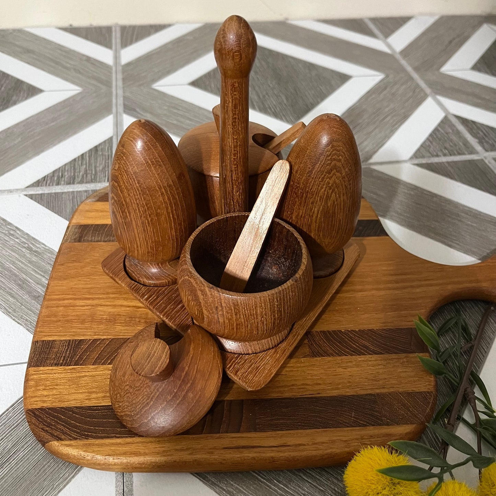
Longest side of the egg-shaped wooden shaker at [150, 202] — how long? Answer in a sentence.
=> Taking its longest dimension, the egg-shaped wooden shaker at [150, 202] measures about 9.3 centimeters.
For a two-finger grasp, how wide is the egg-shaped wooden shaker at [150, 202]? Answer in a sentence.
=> A gripper closing on the egg-shaped wooden shaker at [150, 202] needs an opening of about 4.6 centimeters.
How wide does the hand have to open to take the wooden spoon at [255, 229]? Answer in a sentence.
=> To fit around the wooden spoon at [255, 229], the fingers should spread 1.3 centimeters.
